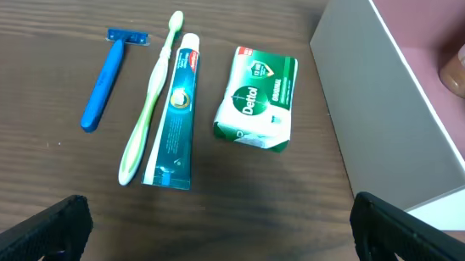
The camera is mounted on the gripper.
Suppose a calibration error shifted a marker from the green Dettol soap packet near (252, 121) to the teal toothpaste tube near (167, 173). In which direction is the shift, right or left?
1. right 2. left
2
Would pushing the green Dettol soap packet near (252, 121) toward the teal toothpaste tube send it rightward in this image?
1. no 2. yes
1
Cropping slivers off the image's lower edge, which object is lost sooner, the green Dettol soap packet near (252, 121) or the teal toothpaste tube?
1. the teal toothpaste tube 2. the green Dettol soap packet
1
